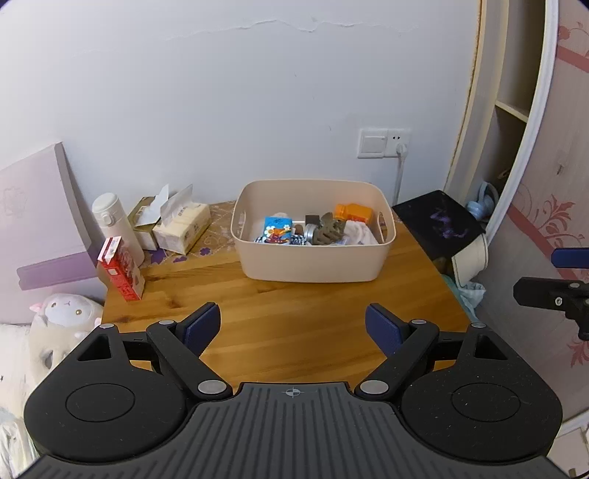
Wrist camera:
> Can you see the white flask?
Yes
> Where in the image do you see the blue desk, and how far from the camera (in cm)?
I can't spot any blue desk.
> Give me the range from the camera to the spot at pixel (208,28).
Maybe 43.2cm.
> Where in the image do you see a plush toy, and how far from the camera (in cm)?
(63,313), 50.8cm
> Let me know whether the red carton is farther from the camera than 70cm.
No
